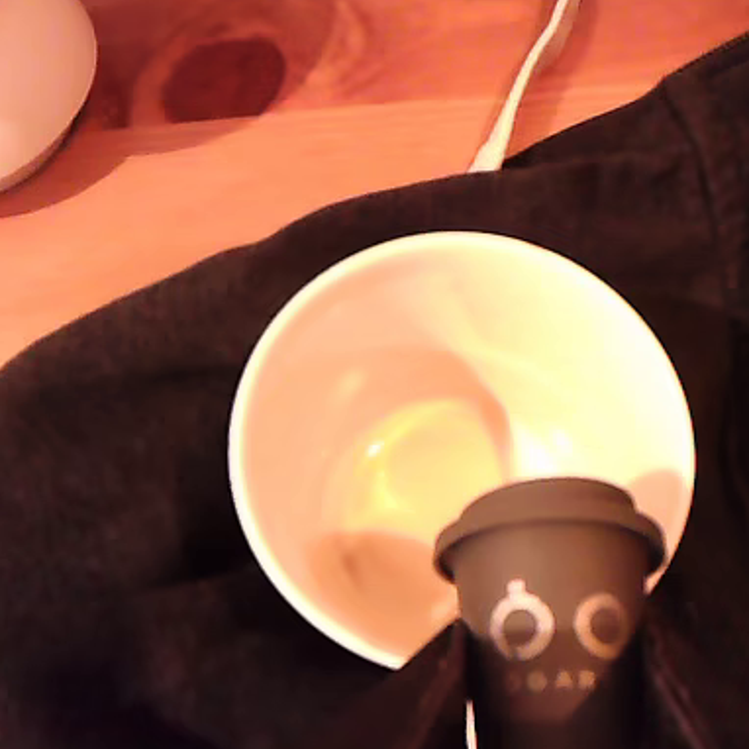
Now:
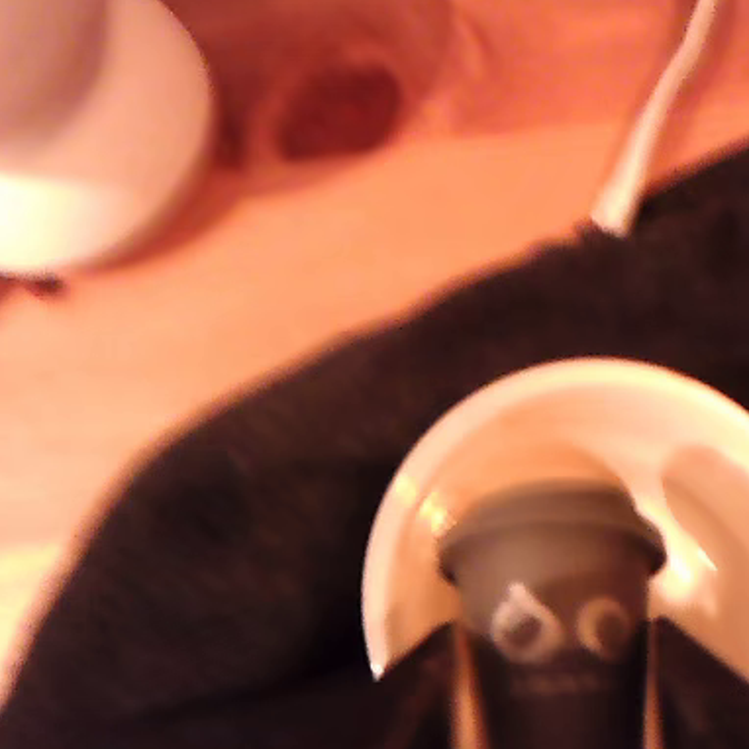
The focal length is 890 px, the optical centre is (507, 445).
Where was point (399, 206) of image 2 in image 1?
[283, 164]
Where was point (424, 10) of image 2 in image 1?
out of view
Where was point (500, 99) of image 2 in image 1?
[381, 72]
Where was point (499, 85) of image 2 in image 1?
[380, 60]
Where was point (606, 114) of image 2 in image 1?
[480, 89]
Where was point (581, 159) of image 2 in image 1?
[457, 128]
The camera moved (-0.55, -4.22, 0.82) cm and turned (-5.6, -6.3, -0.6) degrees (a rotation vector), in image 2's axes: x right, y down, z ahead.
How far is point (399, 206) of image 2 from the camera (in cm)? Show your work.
Match in image 1: (283, 164)
Lens distortion: small
Without the rotation = (283, 164) rotated by (5.6, 6.3, 0.6) degrees = (382, 70)
Shift in y = 70 - 206 = -136 px
Pixels from centre = 70 - 445 = -375 px
Depth = (focal length * move down - pixels from centre * move ahead) / shift = (890 * (-4.22) - (-375) * 0.82) / (-136) = (-3755.8 - (-307.5)) / (-136) = -3448.3 / (-136) = 25.4 cm
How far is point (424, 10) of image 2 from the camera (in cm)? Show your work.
Match in image 1: out of view, so can't triangulate
Depth by eye ~ 26.4 cm
